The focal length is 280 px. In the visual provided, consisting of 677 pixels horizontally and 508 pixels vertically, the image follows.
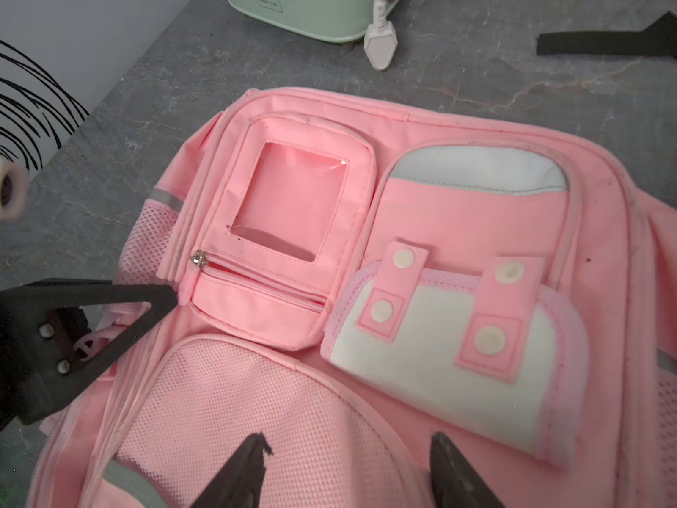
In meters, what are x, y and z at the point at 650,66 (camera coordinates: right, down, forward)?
(0.275, -0.154, 0.242)

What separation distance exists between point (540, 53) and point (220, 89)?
0.35m

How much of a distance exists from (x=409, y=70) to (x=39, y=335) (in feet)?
1.16

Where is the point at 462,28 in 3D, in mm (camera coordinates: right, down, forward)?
(134, -226, 301)

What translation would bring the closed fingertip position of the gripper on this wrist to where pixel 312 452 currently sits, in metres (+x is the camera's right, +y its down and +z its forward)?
(-0.016, 0.042, 0.048)

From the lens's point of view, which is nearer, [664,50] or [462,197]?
[462,197]

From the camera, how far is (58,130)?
0.45 meters

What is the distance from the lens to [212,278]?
0.20m

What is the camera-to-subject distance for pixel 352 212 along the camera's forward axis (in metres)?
0.20

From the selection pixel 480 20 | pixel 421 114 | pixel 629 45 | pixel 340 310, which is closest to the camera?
pixel 340 310

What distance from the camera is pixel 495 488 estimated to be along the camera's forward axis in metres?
0.14

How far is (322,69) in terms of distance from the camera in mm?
327

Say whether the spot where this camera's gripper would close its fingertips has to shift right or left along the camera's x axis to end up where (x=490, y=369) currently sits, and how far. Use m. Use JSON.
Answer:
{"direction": "right", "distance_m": 0.075}

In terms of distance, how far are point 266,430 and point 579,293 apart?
18.6 cm

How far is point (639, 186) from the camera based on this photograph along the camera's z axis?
21.3cm

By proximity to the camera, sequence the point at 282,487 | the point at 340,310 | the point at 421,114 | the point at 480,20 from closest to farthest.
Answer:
the point at 282,487
the point at 340,310
the point at 421,114
the point at 480,20

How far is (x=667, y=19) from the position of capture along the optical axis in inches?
9.67

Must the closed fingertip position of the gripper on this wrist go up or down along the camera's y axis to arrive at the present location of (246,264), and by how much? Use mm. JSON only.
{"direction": "up", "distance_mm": 44}

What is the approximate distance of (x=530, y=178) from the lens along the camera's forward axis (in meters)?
0.17

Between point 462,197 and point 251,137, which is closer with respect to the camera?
point 462,197

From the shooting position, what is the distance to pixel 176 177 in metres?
0.23

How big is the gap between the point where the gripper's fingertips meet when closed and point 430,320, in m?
0.08

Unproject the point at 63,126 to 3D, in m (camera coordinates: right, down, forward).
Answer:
(-0.421, -0.182, 0.449)

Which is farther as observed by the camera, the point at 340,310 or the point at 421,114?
the point at 421,114

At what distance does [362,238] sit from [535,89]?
0.22m

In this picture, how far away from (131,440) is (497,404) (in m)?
0.22

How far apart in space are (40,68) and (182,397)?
0.50 meters
